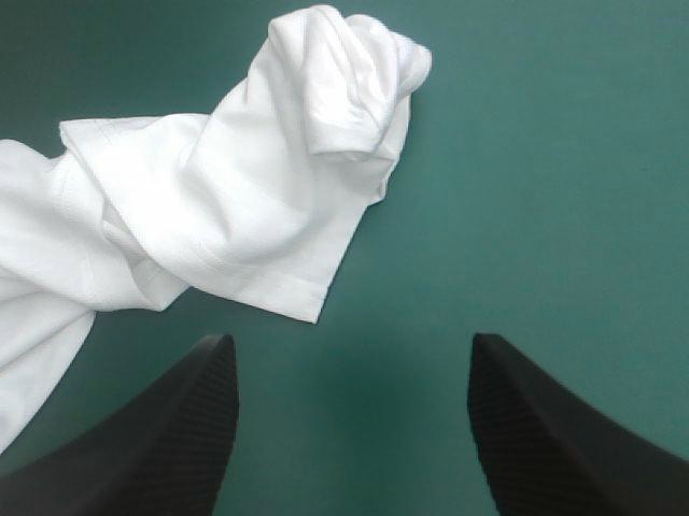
nearest pick (the point at <511, 396>, the point at <250, 307>) ... the point at <511, 396>
the point at <223, 398> vs the point at <157, 210> farther ... the point at <157, 210>
